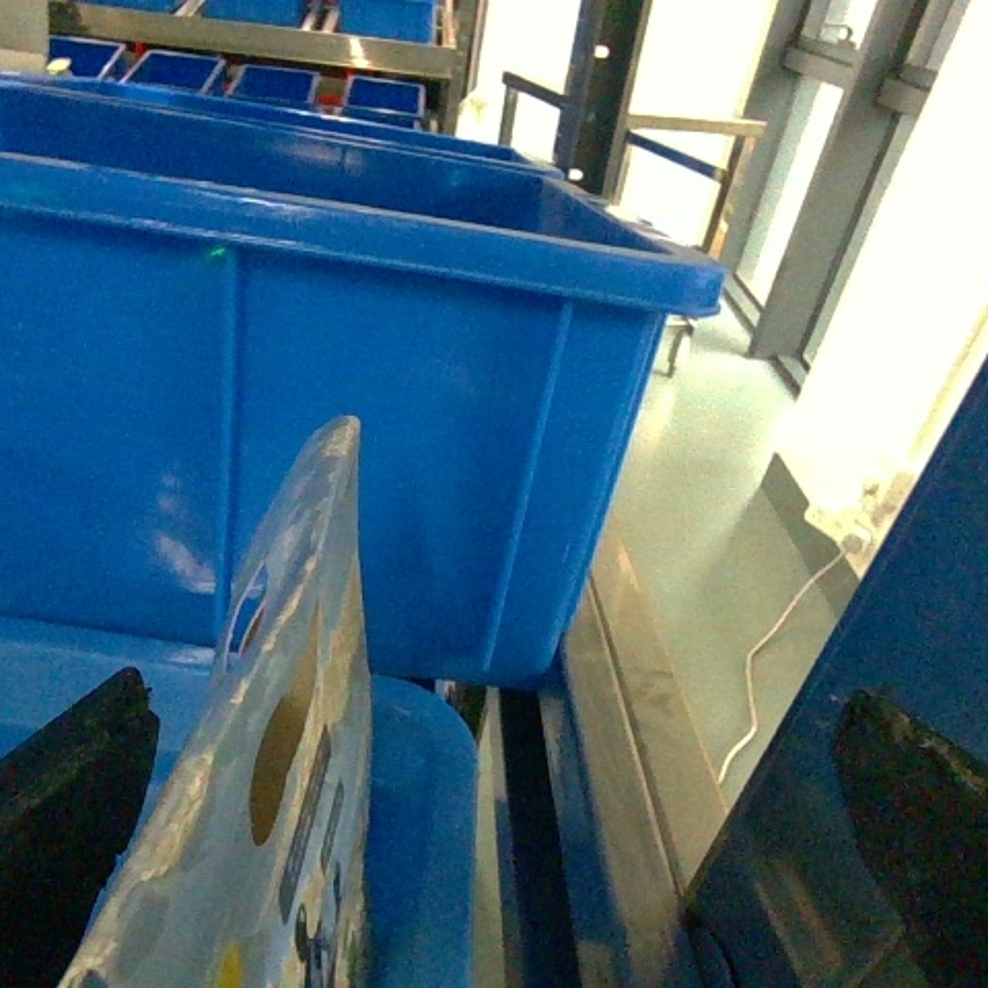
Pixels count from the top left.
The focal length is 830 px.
Determine if the deep blue bin near <46, 369> is positioned left of the end effector. Write 1 for yes and 0 for no.
Answer: 1
Tell me how far into the scene the deep blue bin near <46, 369> sits, measured from the camera.
Answer: 25.3 cm
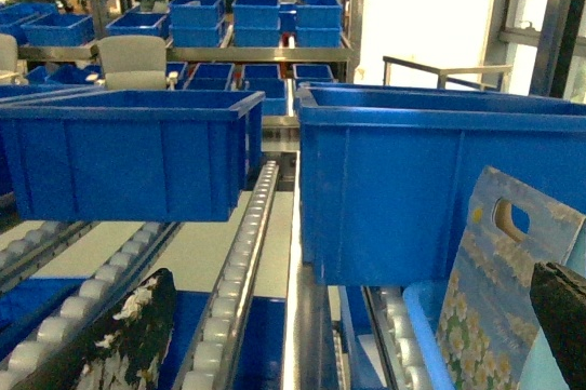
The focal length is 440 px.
Determine if the flower gift bag is positioned left of the end effector. Write 1 for yes and 0 for no.
Answer: 0
Tell me how far into the scene the flower gift bag sits, measured from the camera.
Answer: 25.4 cm
